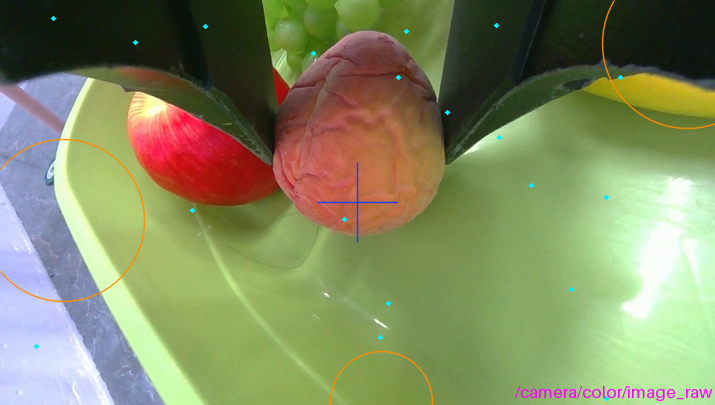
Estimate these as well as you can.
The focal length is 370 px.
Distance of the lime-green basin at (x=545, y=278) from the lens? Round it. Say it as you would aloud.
twelve centimetres
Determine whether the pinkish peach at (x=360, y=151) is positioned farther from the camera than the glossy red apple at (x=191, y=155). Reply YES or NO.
NO
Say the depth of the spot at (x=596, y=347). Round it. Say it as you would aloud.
eleven centimetres
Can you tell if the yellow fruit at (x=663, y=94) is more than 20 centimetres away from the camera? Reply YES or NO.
NO
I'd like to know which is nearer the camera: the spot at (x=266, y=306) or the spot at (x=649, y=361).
the spot at (x=649, y=361)
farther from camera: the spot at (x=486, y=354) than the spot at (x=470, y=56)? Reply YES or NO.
YES
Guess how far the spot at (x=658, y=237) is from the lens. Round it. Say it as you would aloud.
eleven centimetres
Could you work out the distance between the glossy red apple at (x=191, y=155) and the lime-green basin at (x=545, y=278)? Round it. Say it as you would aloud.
fourteen centimetres
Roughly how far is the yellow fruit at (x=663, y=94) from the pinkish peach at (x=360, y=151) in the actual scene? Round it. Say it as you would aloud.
ten centimetres
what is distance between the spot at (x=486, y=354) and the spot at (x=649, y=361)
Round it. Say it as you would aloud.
four centimetres
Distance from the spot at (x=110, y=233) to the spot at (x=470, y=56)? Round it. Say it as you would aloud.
fourteen centimetres
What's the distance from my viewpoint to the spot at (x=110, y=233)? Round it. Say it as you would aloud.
thirteen centimetres
